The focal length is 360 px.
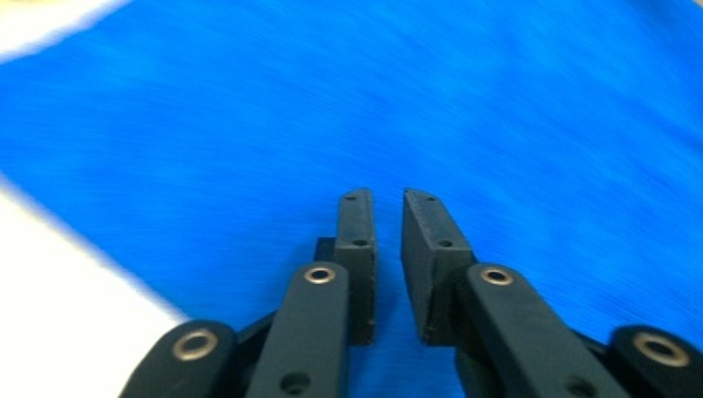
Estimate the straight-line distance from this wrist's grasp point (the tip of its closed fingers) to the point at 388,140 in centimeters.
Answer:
6.7

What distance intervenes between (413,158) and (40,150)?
155 mm

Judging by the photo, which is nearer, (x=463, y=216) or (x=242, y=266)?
(x=242, y=266)

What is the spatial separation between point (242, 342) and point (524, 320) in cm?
4.7

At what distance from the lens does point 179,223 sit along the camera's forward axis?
0.139 m

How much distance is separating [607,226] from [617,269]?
0.021 meters

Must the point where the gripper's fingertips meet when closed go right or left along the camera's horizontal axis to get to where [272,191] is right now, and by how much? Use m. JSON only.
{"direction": "left", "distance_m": 0.043}

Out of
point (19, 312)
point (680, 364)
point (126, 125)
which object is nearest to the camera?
point (680, 364)

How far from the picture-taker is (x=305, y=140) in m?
0.164

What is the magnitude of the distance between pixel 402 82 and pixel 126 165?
0.430 feet

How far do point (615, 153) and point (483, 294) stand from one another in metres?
0.176

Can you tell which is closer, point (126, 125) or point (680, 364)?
point (680, 364)

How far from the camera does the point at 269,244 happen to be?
0.142 metres

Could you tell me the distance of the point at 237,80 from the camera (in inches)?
6.63

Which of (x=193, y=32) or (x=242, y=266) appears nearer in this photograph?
(x=242, y=266)

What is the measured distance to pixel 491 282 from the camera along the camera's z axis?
0.221ft

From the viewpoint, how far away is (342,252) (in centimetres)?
7.7

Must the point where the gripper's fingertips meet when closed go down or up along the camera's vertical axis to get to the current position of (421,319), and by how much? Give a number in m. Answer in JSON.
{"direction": "down", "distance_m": 0.022}

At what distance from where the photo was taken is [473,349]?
2.69 inches

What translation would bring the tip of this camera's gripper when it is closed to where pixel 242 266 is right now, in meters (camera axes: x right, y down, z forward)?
(-0.052, 0.019, 0.025)

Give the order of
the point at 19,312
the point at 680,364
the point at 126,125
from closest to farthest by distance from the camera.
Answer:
the point at 680,364 → the point at 19,312 → the point at 126,125

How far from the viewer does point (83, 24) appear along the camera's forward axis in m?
0.167

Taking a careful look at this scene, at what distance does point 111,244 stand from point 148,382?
10.2 cm

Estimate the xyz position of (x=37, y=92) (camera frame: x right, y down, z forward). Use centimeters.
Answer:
(-13.1, -4.5, 14.9)

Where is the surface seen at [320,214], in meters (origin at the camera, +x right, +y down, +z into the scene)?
(-0.012, 0.007, 0.152)

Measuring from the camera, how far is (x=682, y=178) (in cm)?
18.5

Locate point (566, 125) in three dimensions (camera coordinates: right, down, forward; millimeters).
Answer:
(111, -37, 182)
